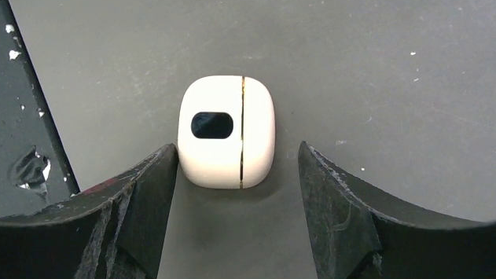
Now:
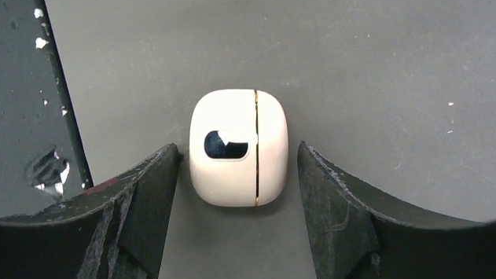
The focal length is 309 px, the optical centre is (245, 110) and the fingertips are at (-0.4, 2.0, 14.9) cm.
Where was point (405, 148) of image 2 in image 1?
[374, 101]
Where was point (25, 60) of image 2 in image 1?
[1, 71]
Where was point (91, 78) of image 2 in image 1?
[64, 80]
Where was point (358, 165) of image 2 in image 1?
[331, 123]
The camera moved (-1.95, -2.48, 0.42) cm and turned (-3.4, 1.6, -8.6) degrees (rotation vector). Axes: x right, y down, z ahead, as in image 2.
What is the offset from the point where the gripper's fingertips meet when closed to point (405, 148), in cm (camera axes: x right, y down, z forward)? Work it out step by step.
In image 1: (374, 101)
Lens distortion: small
Without the rotation = (374, 101) rotated by (3.4, -1.6, 8.6) degrees = (365, 101)
Shift in y = 101 - 148 = -47 px
Pixels from centre = 101 - 110 = -9 px
Depth = (focal length · move down - pixels from centre · move ahead) / shift = (309 · (-2.48) - (-9) · 0.42) / (-47) = (-766.32 - (-3.78)) / (-47) = -762.54 / (-47) = 16.2 cm
Right of the camera = (x - centre x) · depth / focal length = (405 - 245) · 16.2 / 309 = 8.4 cm
Down from the camera = (y - centre y) · depth / focal length = (148 - 110) · 16.2 / 309 = 2.0 cm
Offset = (right, down, depth) - fingertips = (8.4, 2.0, 16.2) - (-0.4, 2.0, 14.9) = (8.8, 0.0, 1.3) cm
Between the fingers? no
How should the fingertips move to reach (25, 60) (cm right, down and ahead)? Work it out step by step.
In image 1: (1, 71)
Lens distortion: small
Without the rotation = (1, 71) rotated by (3.4, -1.6, 8.6) degrees = (-6, 13)
Shift in y = 13 - 60 = -47 px
Pixels from centre = 13 - 110 = -97 px
Depth = (focal length · move down - pixels from centre · move ahead) / shift = (309 · (-2.48) - (-97) · 0.42) / (-47) = (-766.32 - (-40.74)) / (-47) = -725.58 / (-47) = 15.4 cm
Right of the camera = (x - centre x) · depth / focal length = (25 - 245) · 15.4 / 309 = -11.0 cm
Down from the camera = (y - centre y) · depth / focal length = (60 - 110) · 15.4 / 309 = -2.5 cm
Offset = (right, down, depth) - fingertips = (-11.0, -2.5, 15.4) - (-0.4, 2.0, 14.9) = (-10.6, -4.5, 0.5) cm
Between the fingers? no
